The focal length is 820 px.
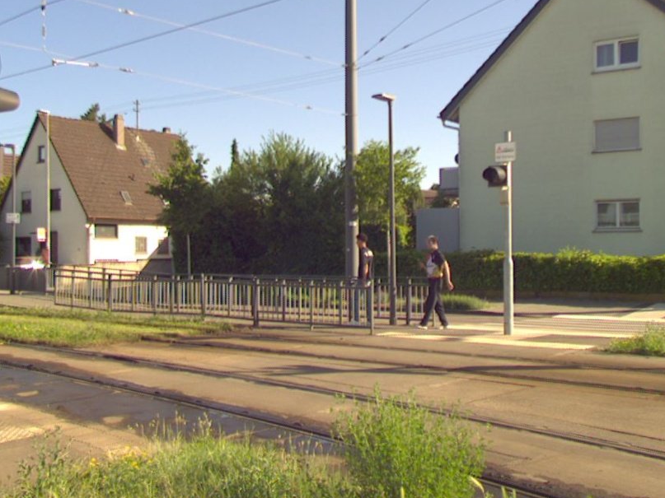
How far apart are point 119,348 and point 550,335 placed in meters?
7.56

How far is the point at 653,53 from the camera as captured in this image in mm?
28532

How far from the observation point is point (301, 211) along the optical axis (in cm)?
3025

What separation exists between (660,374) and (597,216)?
2065 cm

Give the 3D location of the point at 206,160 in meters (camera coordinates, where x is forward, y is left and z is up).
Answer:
(30.05, 4.67, 3.17)

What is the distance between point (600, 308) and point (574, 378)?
1386 centimetres

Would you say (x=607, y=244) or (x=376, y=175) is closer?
(x=376, y=175)

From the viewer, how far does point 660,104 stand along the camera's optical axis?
2838cm

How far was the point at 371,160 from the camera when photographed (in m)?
24.1

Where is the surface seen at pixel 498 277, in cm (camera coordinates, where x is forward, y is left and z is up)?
(2589, -514, -85)

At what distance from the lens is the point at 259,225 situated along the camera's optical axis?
34.5 metres

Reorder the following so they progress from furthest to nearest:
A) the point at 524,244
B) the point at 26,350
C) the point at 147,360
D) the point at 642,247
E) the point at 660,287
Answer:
1. the point at 524,244
2. the point at 642,247
3. the point at 660,287
4. the point at 26,350
5. the point at 147,360

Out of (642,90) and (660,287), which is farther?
(642,90)

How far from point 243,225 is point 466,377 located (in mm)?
24311

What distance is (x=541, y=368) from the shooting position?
10.5 m

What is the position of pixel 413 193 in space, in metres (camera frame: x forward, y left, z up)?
(24.57, -2.37, 1.61)

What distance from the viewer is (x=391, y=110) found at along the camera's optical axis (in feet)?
54.8

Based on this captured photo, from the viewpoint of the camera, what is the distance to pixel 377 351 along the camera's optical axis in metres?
12.5

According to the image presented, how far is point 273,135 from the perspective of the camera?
32.5m

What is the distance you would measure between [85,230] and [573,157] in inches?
1124

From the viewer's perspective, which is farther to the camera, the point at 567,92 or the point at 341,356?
the point at 567,92

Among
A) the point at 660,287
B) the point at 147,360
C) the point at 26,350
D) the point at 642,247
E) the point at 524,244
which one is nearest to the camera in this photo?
the point at 147,360

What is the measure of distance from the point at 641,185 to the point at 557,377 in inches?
827
